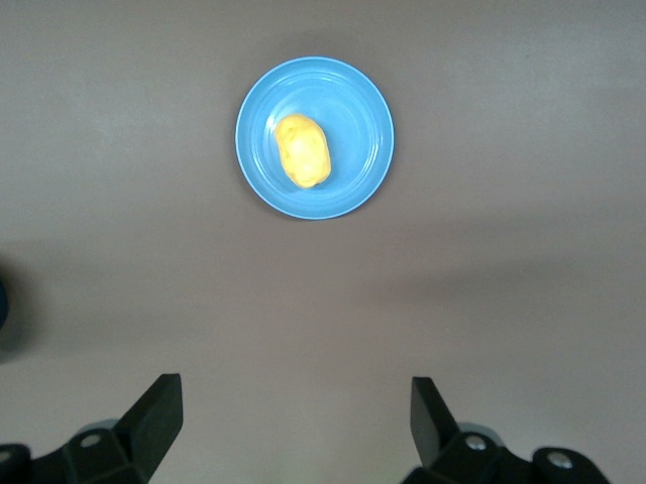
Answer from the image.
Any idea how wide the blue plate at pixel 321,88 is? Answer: About 0.199 m.
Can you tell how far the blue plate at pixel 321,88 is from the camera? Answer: About 0.494 m.
